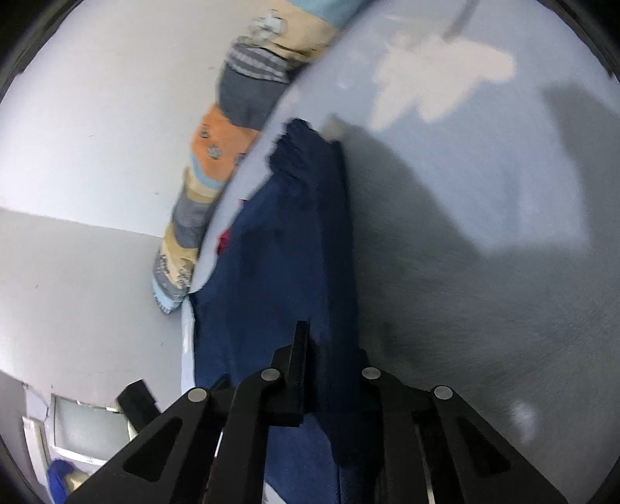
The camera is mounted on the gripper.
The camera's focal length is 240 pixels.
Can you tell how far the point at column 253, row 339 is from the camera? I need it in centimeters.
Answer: I'd estimate 23.5 cm.
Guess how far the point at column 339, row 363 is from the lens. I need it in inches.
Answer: Close to 3.6 in.
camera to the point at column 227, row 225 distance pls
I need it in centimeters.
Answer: Looks like 51.3 cm.
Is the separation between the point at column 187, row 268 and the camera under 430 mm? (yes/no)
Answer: no
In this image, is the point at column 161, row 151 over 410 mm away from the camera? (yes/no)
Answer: yes
